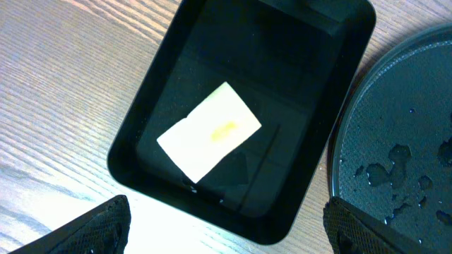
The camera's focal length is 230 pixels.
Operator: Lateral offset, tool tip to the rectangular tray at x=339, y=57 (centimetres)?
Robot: 13.2 centimetres right, more or less.
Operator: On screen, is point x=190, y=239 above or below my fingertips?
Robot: In the picture, point x=190, y=239 is below the fingertips.
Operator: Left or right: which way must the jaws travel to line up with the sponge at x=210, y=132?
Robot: Left, I think.
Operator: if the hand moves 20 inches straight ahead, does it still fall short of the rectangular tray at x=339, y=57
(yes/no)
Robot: No
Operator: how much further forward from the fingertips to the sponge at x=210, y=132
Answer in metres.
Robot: About 0.128 metres along the axis.
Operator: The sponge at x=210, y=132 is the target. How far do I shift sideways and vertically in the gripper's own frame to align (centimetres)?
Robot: Go 1.7 centimetres left and 3.0 centimetres down.
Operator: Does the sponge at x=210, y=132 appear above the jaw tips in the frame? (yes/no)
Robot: Yes.
